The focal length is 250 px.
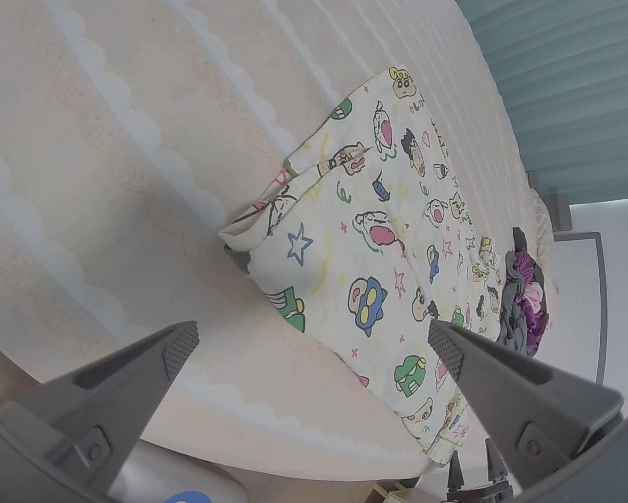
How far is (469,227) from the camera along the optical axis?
0.368 metres

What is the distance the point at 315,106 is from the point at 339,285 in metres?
0.144

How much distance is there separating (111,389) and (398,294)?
0.228m

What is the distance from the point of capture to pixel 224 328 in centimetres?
14.1

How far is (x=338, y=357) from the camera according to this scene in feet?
0.640

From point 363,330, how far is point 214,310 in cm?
12.2

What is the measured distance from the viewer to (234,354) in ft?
0.474

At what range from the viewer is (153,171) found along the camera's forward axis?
11.4 cm

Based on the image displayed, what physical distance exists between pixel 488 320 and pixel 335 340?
1.403 feet

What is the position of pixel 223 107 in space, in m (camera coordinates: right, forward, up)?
(-0.059, 0.135, 0.089)

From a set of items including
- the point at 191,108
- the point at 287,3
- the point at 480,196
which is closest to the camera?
the point at 191,108

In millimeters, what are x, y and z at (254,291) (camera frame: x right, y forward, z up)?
(-37, 153, -25)

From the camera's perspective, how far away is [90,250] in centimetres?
9.7

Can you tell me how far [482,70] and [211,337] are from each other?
1078 mm

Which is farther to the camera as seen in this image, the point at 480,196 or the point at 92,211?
the point at 480,196

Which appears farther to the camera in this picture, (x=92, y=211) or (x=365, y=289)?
(x=365, y=289)

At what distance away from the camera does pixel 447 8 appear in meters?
0.499

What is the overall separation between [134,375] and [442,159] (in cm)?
38.8

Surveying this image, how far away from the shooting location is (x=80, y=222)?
93 mm

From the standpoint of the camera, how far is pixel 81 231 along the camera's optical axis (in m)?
0.094

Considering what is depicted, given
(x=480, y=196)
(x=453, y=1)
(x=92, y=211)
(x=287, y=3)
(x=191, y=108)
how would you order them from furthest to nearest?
(x=453, y=1) → (x=480, y=196) → (x=287, y=3) → (x=191, y=108) → (x=92, y=211)

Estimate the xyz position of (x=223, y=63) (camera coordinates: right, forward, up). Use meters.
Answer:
(-0.062, 0.132, 0.125)

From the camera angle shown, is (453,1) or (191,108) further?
(453,1)
